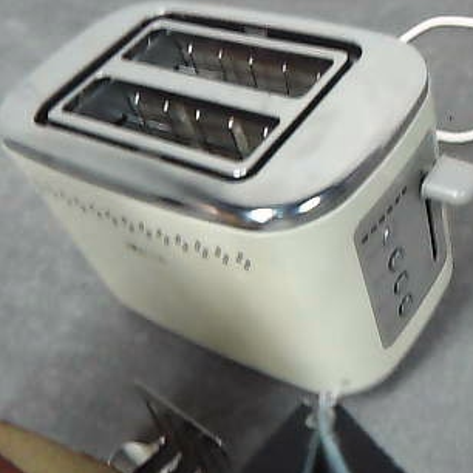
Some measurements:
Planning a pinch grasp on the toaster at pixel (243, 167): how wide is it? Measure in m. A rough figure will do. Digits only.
0.29
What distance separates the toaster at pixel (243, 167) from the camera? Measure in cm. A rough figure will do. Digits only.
33
